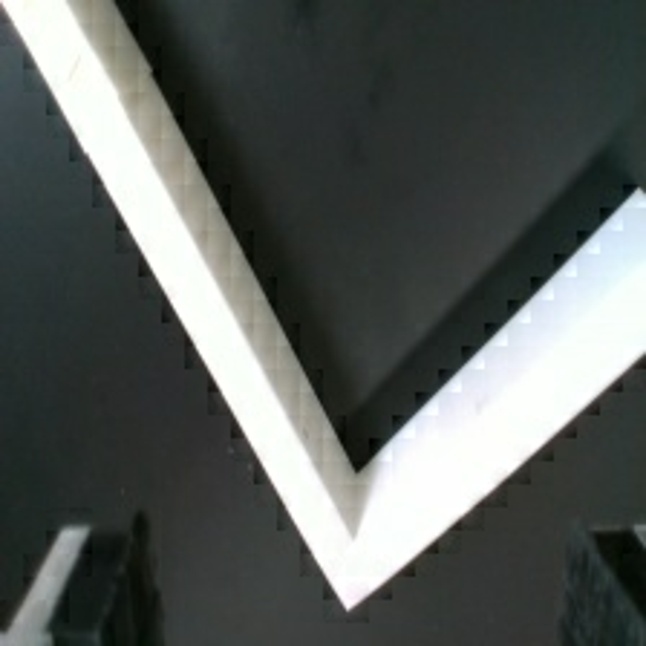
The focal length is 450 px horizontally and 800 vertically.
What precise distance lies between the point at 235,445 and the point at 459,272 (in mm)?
131

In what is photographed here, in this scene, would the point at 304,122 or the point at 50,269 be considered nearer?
the point at 304,122

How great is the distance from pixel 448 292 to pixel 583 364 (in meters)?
0.059

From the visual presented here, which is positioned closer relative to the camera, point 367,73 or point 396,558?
point 367,73

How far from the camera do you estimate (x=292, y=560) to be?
27.0cm

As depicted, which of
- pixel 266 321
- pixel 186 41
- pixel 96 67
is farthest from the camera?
pixel 266 321

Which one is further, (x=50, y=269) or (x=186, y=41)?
(x=50, y=269)

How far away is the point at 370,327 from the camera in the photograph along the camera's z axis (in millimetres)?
226

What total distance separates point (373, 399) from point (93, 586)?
17.6 cm

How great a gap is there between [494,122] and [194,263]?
13.2cm

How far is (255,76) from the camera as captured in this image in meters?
0.200

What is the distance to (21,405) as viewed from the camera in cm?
26.1

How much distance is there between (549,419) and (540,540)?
0.073m

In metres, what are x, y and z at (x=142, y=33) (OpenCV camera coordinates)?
(-0.081, -0.070, 0.200)

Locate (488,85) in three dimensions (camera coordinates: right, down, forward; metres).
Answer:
(0.067, -0.055, 0.191)

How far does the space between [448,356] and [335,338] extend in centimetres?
5.6

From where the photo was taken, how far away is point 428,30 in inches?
7.42

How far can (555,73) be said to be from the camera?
0.188m

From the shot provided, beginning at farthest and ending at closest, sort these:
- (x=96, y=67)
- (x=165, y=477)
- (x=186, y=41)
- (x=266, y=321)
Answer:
(x=165, y=477), (x=266, y=321), (x=186, y=41), (x=96, y=67)

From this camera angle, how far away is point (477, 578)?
0.849 feet

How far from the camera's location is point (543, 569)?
9.94 inches

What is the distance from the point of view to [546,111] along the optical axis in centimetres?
19.2

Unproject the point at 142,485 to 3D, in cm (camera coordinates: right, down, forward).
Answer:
(-10.8, 5.5, 26.7)
